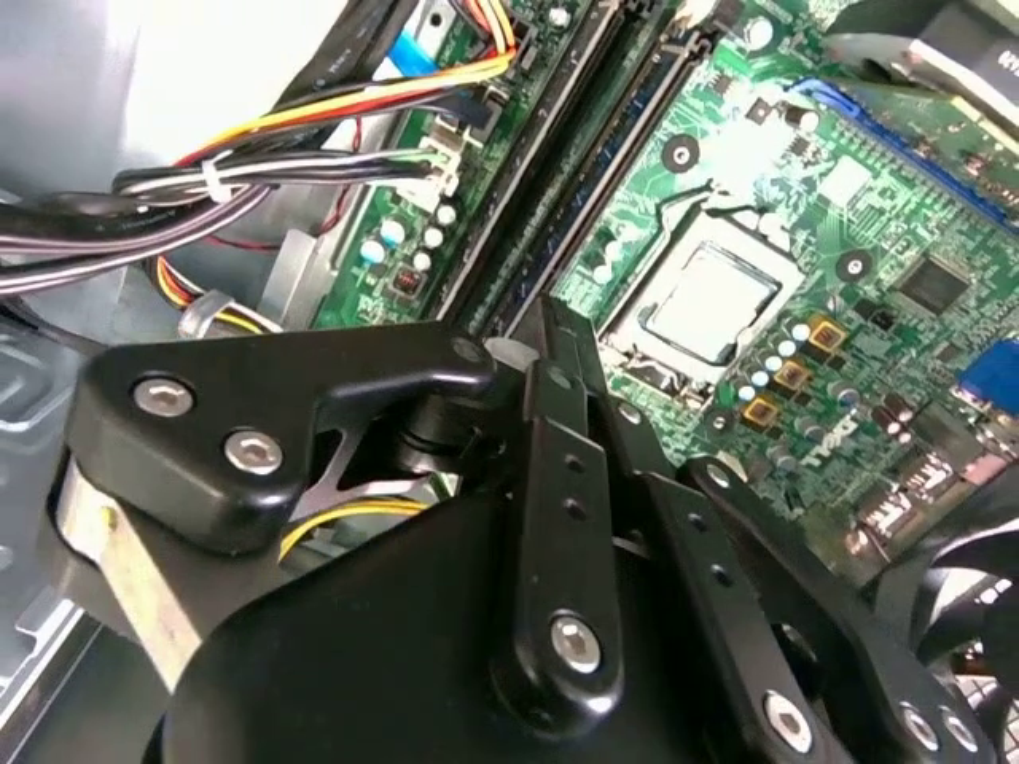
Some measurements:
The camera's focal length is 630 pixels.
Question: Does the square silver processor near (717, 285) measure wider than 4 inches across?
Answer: No

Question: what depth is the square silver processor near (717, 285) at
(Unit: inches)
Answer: 8.5

